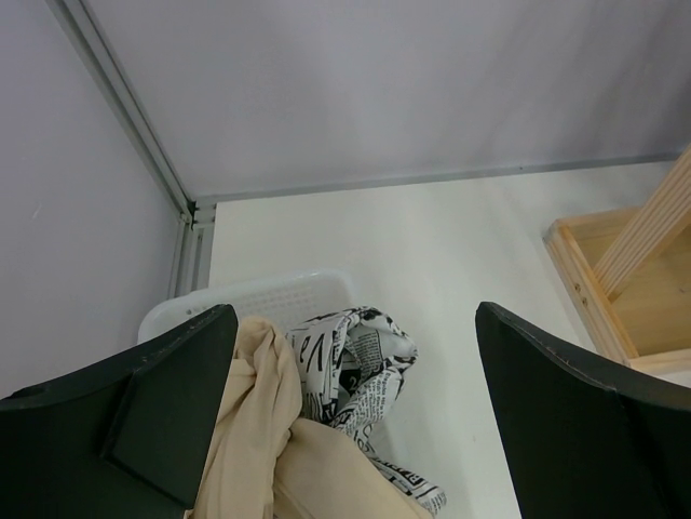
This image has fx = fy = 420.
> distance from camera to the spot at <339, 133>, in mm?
approximately 678 mm
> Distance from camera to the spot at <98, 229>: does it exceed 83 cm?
no
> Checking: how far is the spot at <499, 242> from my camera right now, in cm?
approximately 67.5 cm
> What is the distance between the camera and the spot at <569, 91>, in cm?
approximately 65.4 cm
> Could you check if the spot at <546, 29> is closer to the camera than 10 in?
no
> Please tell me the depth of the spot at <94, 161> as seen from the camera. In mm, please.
approximately 515 mm
